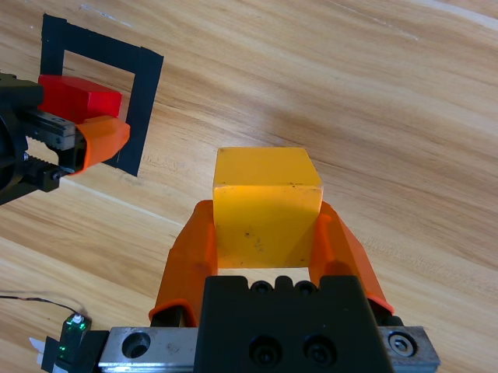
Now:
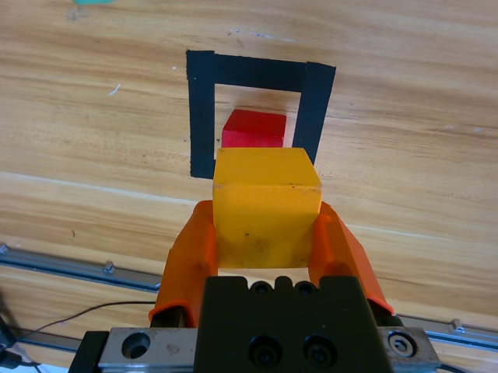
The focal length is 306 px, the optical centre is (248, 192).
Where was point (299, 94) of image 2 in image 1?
[133, 75]
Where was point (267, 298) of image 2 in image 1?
on the gripper
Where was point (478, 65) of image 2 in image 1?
[274, 80]
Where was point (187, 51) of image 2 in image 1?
[44, 15]
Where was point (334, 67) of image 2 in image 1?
[162, 56]
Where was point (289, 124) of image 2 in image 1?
[123, 102]
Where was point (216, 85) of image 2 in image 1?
[66, 52]
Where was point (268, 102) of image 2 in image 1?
[107, 77]
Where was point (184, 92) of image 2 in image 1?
[37, 51]
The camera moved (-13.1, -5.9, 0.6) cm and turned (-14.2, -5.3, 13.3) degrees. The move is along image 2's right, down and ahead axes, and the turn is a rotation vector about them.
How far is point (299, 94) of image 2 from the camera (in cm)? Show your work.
In image 1: (133, 75)
Lens distortion: small
With the camera's turn undone = (133, 75) rotated by (14.2, 5.3, -13.3) degrees = (117, 15)
Parallax in x = 117 − 299 = -182 px
Pixels from centre = 117 − 248 = -131 px
Depth = (focal length × move right − pixels from centre × move ahead) ÷ parallax = (306 × (-13.1) − (-131) × 0.6) ÷ (-182) = (-4008.6 − (-78.6)) ÷ (-182) = -3930 ÷ (-182) = 21.6 cm
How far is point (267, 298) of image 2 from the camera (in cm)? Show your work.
In image 1: it moves with the camera, so can't triangulate
Depth by eye ≈ 7.6 cm
